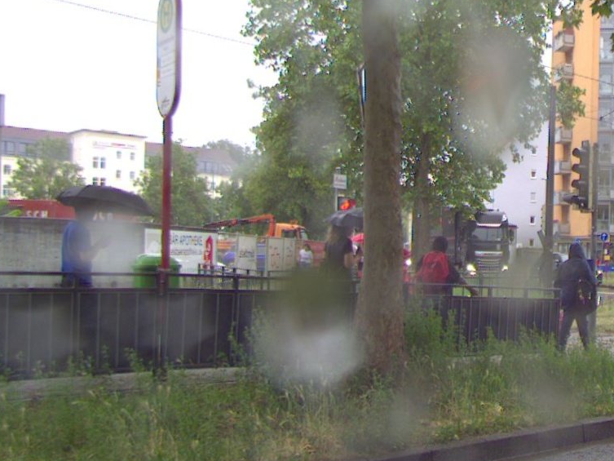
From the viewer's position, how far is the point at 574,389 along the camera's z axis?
7330mm

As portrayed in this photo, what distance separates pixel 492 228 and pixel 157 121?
3809 cm

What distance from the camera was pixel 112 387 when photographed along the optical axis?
7.13 m

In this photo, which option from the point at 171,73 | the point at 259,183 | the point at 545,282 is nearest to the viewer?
the point at 171,73

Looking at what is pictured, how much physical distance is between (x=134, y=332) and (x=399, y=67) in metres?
3.29

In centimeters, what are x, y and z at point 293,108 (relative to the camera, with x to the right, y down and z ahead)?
(-33, -402, 2832)

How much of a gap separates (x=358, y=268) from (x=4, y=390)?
2785mm

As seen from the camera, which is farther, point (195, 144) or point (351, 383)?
point (195, 144)

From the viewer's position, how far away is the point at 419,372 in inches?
278

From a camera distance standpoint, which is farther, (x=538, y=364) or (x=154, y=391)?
(x=538, y=364)

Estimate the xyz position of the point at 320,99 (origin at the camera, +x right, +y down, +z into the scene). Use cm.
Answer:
(54, -416, 2723)

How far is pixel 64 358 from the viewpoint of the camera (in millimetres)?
6055

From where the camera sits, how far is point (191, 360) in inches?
312

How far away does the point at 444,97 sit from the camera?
30.9 m

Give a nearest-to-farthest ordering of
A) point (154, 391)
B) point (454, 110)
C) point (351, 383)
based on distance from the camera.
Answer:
point (351, 383)
point (154, 391)
point (454, 110)

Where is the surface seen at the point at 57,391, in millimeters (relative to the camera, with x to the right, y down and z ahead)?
(-1670, 1075, 6027)

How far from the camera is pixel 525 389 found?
742 centimetres

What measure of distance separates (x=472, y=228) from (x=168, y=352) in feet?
127

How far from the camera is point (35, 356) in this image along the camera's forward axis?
23.8 ft

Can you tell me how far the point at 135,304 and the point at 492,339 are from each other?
356cm

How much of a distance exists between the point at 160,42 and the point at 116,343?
2643 mm

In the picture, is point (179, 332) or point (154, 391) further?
point (179, 332)

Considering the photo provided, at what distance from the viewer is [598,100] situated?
65.1 m
